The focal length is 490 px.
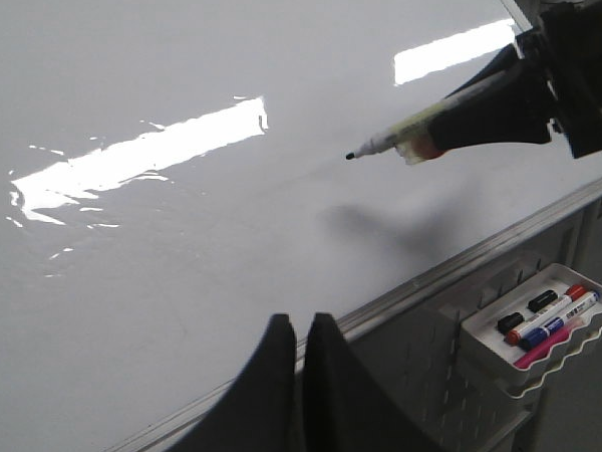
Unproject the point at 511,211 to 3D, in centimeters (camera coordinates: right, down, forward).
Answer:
(20.7, -1.4, 48.9)

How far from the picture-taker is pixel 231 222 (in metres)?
0.38

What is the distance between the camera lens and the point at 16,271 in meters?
0.32

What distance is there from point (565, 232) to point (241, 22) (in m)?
0.50

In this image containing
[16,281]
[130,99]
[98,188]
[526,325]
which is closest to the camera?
[16,281]

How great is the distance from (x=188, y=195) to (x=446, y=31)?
14.08 inches

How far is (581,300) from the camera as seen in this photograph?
2.064ft

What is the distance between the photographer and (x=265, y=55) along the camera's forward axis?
441 millimetres

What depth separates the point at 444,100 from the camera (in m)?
0.34

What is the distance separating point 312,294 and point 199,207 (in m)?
0.11

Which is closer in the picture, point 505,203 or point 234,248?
point 234,248

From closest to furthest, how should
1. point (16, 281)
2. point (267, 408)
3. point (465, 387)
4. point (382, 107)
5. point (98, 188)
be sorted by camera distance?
point (267, 408), point (16, 281), point (98, 188), point (382, 107), point (465, 387)

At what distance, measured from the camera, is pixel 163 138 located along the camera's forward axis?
1.247ft

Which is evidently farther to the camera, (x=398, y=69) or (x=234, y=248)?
(x=398, y=69)

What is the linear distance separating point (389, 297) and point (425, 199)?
0.11 metres

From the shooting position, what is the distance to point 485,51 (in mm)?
558

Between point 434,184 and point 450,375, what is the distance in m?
0.28

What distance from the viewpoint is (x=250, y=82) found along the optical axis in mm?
426

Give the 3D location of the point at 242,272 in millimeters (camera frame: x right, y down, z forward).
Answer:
(-44, 35, 368)

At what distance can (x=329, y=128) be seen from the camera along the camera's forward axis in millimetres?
443

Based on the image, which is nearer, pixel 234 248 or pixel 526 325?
pixel 234 248

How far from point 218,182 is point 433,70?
0.28 meters

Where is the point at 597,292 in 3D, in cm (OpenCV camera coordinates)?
(37.7, 8.5, 64.0)
